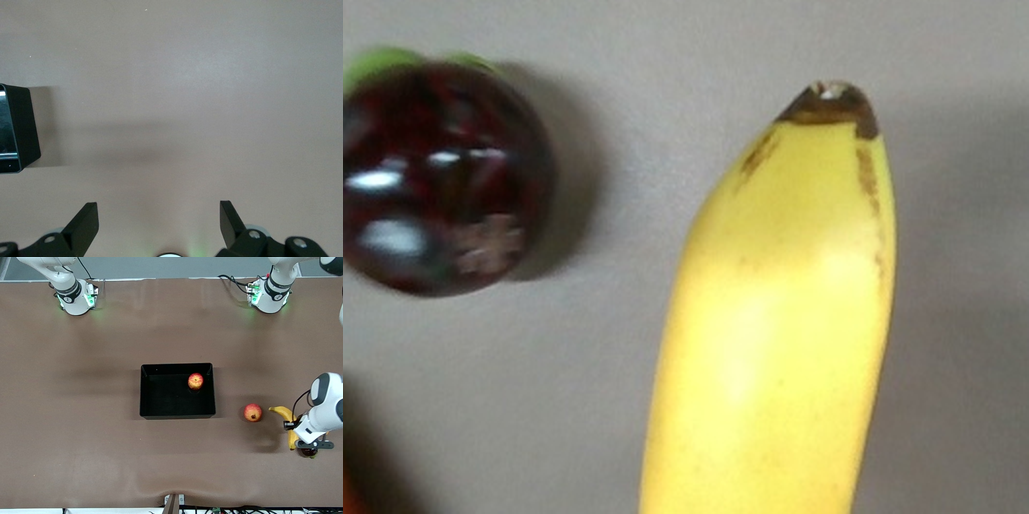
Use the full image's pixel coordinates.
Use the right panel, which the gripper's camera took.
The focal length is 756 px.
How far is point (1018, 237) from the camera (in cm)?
22.0
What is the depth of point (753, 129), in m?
0.218
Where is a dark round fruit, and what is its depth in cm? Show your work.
Pixel: (429, 179)
Endpoints: (366, 276), (495, 75)
Apparent span = √((495 - 366)² + (276 - 75)²) = 239 px
Physical span ≈ 5.9 cm
Distance = focal length · physical span / apparent span = 756 · 5.9 / 239 = 18.7 cm
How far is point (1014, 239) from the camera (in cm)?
22.0
